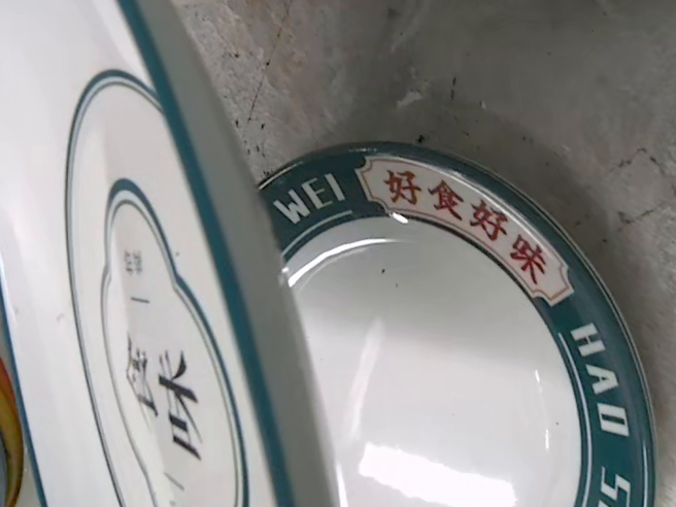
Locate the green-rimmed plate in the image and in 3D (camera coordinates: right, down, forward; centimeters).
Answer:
[455, 431], at (4.6, 6.4, 27.3)

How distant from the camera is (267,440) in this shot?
0.065 m

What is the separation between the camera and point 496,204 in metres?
0.231

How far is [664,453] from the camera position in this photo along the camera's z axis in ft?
0.783

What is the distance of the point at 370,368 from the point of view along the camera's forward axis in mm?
292

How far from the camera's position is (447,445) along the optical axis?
0.274 m

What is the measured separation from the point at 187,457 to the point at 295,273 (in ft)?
0.500

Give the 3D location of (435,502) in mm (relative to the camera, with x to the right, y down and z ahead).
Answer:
(39, 91, 277)

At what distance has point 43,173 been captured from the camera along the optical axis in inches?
7.29

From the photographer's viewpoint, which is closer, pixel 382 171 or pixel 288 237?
pixel 382 171

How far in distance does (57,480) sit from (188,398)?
10.3cm

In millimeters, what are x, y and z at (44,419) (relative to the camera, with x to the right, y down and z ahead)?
(-92, 49, 223)

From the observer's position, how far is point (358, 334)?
29.5cm

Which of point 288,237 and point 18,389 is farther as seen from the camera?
point 288,237

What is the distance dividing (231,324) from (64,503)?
0.185 m

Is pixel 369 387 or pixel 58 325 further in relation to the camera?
pixel 369 387

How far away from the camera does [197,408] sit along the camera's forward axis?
0.472ft

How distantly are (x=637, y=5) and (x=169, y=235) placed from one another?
0.176 m
